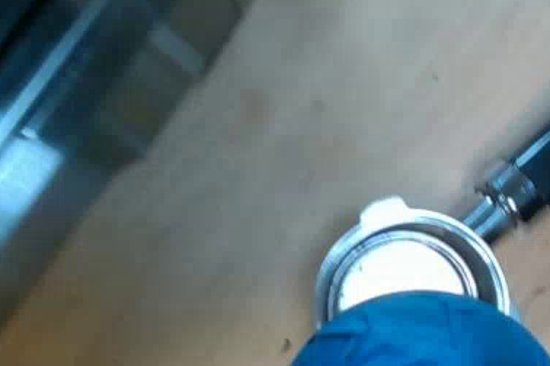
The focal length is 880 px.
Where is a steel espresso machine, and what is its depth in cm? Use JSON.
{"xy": [26, 92], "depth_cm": 22.9}
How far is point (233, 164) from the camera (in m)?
0.295
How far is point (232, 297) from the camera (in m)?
0.289
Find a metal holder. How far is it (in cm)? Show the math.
Location: (413, 266)
Edges: (322, 265), (492, 253)
Size in pixels = √((492 − 322)² + (265 − 253)²) = 170 px
True size ≈ 5.3 cm
Depth = focal length × true size / size in pixels = 880 × 5.3 / 170 = 27.4 cm
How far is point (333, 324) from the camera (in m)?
0.143
